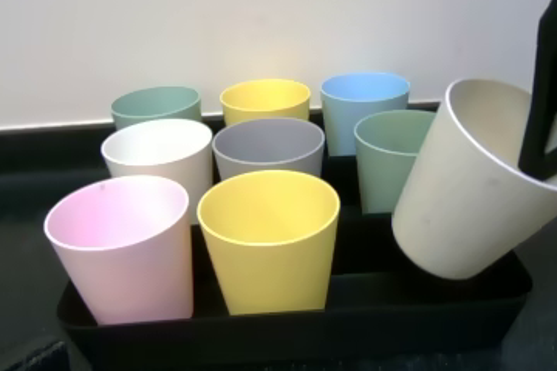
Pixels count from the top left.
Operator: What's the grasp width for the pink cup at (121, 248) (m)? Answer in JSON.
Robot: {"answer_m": 0.065}
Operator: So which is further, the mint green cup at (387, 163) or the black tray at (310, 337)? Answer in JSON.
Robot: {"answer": "mint green cup"}
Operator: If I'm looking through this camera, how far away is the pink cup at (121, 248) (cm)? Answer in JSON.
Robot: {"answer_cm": 23.4}
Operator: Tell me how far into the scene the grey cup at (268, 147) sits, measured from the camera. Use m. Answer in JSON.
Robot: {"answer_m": 0.359}
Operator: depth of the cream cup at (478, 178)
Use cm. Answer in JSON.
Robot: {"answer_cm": 21.4}
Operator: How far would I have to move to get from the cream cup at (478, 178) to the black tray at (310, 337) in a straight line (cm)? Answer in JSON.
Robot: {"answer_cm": 11.9}
